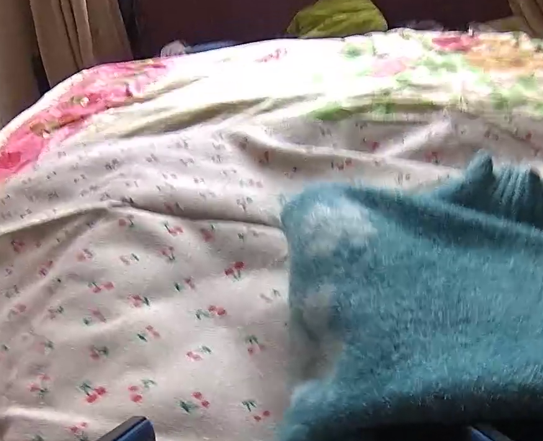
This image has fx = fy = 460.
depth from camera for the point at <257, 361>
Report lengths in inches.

8.9 inches.

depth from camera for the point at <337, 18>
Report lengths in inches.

63.7 inches.

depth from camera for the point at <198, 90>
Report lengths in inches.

29.4 inches.

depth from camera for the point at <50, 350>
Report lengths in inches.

9.5 inches.

